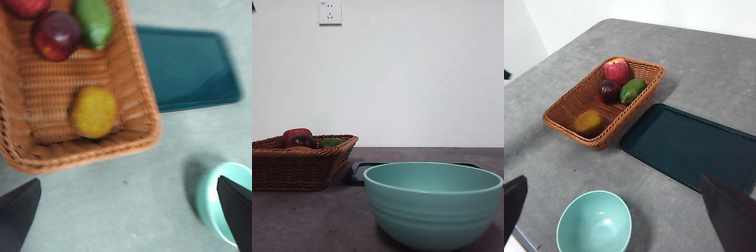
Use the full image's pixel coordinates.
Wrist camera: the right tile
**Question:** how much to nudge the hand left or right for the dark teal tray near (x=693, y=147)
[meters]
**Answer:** 0.163 m right

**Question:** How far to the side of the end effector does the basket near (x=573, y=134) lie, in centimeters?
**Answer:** 8.6 cm left

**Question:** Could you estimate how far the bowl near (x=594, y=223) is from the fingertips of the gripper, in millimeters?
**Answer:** 328 mm

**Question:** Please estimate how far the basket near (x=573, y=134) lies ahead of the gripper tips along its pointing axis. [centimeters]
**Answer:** 36.0 cm

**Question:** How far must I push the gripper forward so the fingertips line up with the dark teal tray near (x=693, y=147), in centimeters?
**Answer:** 33.1 cm

